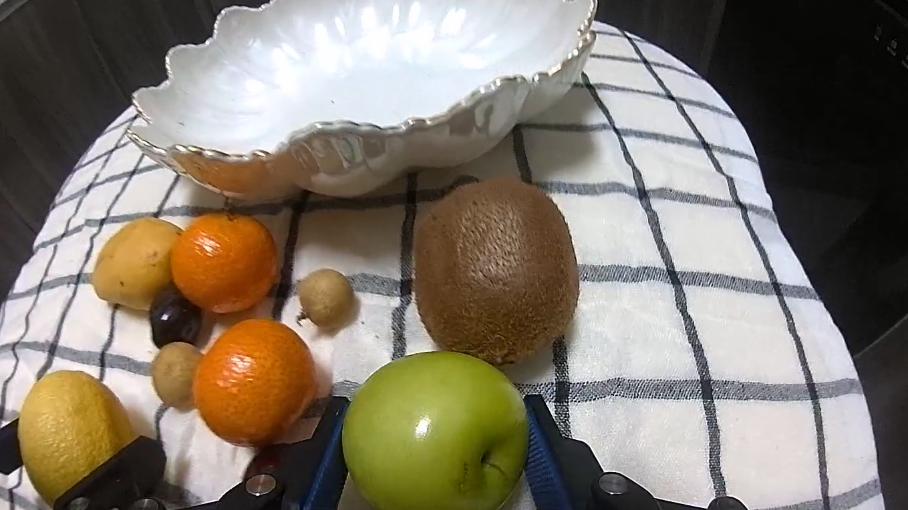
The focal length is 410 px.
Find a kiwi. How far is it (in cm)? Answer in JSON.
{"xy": [494, 249], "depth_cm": 12.2}
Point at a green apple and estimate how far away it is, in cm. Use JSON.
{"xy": [434, 429], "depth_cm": 8.6}
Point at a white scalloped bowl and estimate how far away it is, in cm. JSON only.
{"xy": [375, 74], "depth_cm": 26.2}
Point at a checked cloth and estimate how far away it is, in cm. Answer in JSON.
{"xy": [701, 366], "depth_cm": 13.8}
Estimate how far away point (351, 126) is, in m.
0.124
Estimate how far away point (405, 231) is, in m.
0.190
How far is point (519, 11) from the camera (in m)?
0.237
